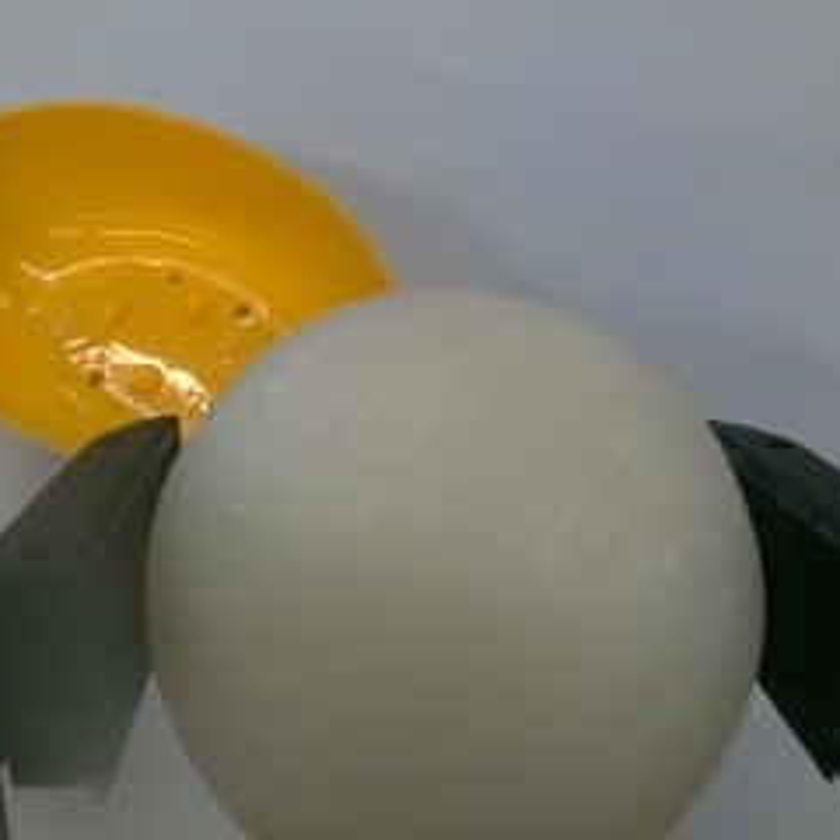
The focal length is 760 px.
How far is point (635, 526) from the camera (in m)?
0.07
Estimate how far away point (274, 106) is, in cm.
23.5
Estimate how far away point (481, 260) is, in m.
0.21
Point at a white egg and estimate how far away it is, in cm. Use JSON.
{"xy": [456, 575], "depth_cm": 7.0}
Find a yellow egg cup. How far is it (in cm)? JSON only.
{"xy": [106, 250], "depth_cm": 18.9}
